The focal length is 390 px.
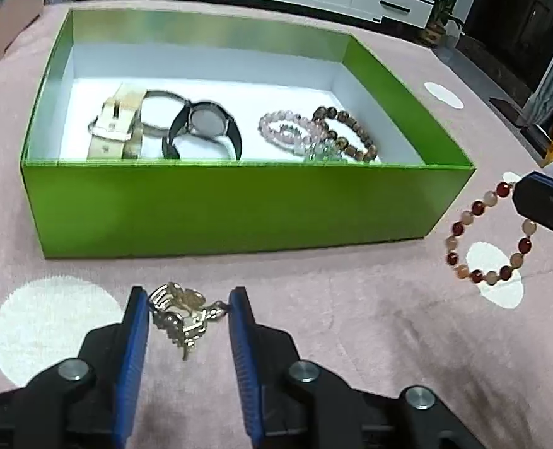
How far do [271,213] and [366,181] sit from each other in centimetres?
5.6

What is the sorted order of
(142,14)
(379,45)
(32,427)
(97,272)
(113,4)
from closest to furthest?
(32,427), (97,272), (142,14), (113,4), (379,45)

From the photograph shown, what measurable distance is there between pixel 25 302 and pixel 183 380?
3.62 inches

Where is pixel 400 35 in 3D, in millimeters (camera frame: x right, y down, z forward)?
(859, -1169, 2203)

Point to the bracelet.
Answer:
(487, 234)

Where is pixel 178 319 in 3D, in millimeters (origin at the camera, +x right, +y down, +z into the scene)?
(-29, 29, 114)

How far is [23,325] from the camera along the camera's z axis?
16.0 centimetres

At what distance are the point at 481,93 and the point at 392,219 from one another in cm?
227.5

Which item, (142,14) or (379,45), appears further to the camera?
(379,45)

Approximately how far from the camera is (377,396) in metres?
0.082

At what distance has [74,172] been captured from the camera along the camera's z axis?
0.147 m

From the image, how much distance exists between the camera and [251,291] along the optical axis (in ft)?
0.719

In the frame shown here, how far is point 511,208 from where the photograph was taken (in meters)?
0.380

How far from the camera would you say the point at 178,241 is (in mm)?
207

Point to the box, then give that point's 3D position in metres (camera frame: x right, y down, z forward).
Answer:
(225,209), at (-0.026, -0.008, 0.195)

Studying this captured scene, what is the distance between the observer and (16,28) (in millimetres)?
320

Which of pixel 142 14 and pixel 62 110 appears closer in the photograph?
pixel 62 110

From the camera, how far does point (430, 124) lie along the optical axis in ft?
0.918

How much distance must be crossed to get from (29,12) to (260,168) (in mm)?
400
